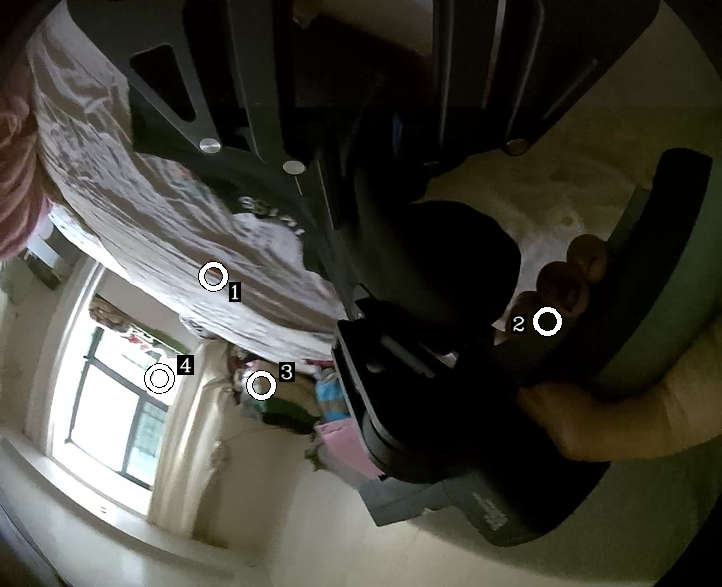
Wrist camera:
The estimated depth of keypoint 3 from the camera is 1.6 m.
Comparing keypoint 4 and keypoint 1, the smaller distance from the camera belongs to keypoint 1.
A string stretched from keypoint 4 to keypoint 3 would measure 2.0 m.
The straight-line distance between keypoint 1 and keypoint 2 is 0.6 m.
